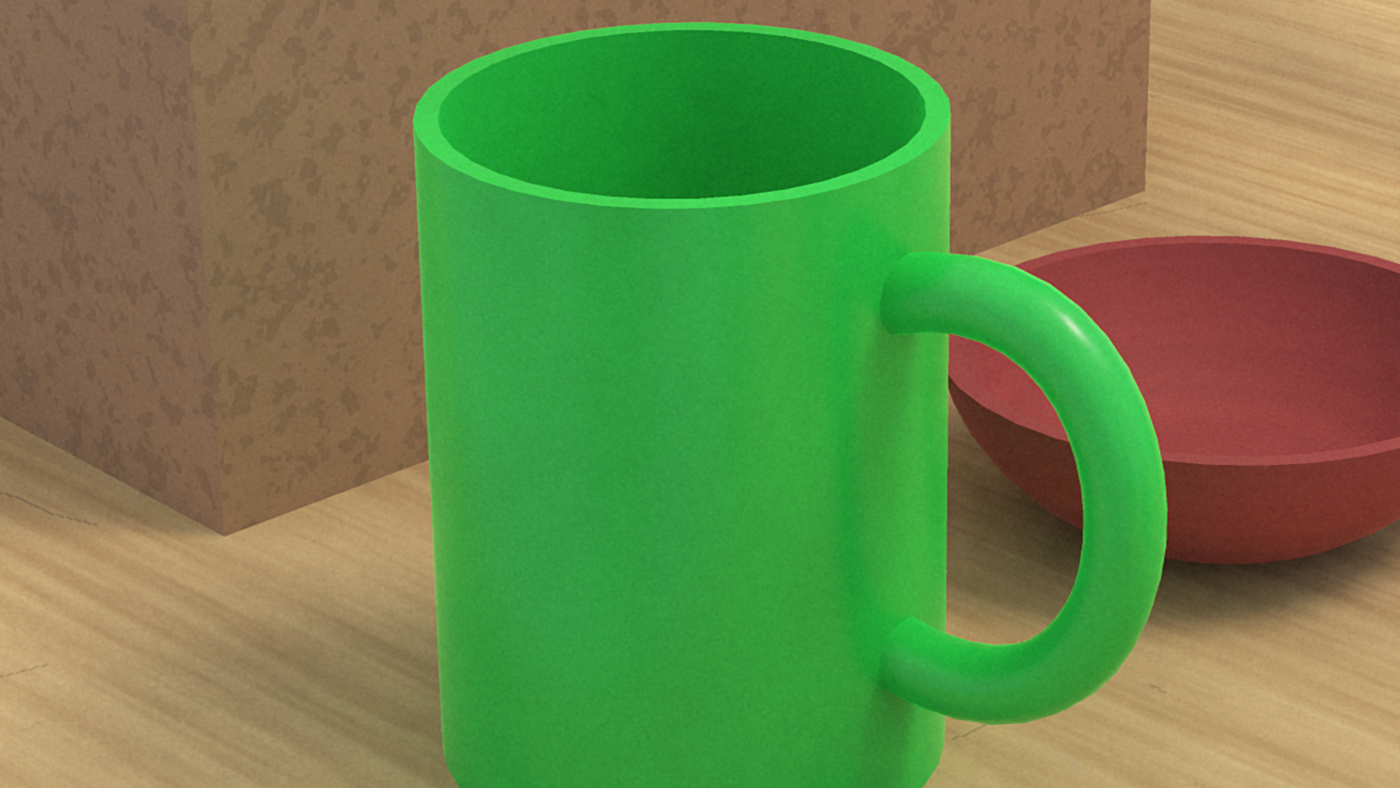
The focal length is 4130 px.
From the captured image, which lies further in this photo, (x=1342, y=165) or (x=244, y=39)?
(x=1342, y=165)

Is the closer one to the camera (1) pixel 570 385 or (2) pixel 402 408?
(1) pixel 570 385

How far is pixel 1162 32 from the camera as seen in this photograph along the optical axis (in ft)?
2.645

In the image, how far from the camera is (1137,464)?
48.8 cm

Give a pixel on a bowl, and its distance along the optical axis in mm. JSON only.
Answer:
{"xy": [1222, 389], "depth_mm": 633}

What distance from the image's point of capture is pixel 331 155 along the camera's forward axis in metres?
0.600

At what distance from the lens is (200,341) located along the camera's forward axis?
23.51 inches

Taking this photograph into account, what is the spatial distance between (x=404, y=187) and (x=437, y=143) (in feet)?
0.351

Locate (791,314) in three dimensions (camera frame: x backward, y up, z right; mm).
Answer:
(-492, 9, 11)

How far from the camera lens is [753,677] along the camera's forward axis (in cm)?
51.1

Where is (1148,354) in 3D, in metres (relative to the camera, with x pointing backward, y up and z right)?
(-0.634, 0.006, 0.069)

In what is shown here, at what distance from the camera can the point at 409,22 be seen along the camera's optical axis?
603 millimetres

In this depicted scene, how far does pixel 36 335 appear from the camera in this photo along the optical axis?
632mm

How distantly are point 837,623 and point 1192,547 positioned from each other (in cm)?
8.5

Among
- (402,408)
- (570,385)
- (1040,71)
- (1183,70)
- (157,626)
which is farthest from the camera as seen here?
(1183,70)

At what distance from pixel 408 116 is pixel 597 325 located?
124 millimetres

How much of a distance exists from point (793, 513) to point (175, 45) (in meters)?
0.131

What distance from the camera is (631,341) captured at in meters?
0.492
